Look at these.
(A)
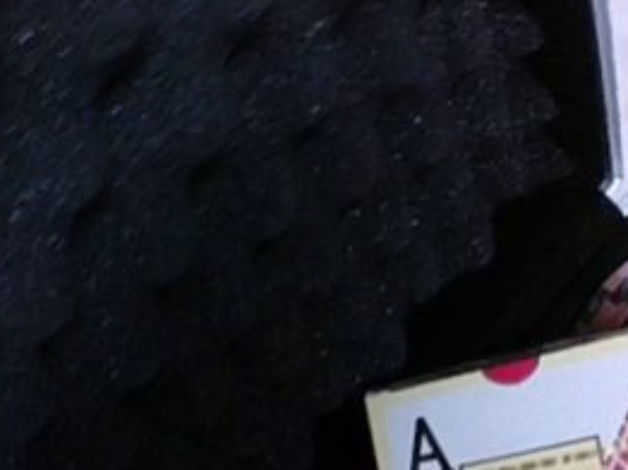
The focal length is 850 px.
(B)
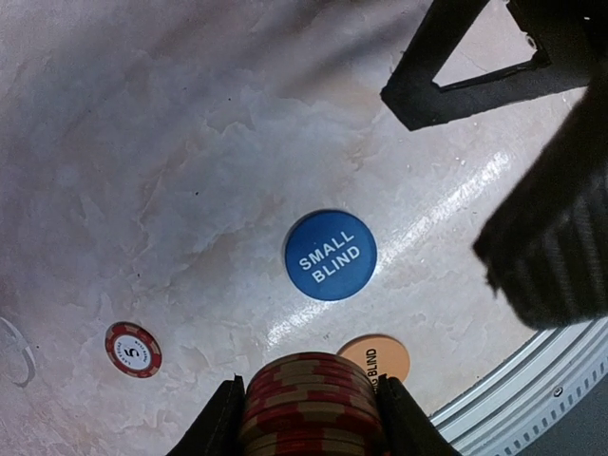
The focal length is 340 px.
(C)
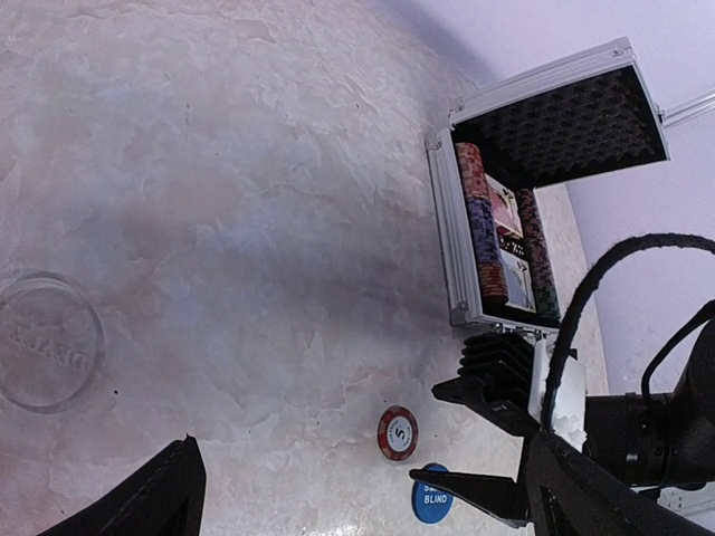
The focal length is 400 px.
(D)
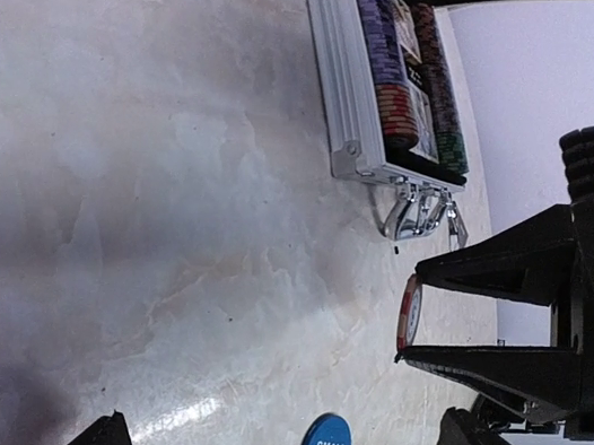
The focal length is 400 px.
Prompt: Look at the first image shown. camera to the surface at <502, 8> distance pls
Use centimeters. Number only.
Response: 16.2

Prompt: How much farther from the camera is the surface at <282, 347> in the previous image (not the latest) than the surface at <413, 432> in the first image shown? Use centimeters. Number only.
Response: 5.7

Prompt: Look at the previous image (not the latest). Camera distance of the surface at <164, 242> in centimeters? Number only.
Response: 19.6

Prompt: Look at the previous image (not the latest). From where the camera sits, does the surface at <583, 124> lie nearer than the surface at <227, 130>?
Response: no

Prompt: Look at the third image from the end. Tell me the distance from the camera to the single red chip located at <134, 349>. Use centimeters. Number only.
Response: 18.2

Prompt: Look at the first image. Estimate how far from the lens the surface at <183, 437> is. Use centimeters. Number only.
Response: 16.1

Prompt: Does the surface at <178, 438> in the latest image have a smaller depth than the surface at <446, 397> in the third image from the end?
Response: yes

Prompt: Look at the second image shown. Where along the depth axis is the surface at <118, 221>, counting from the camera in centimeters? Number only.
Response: 16.7

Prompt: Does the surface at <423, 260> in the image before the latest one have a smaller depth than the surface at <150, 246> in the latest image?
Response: no

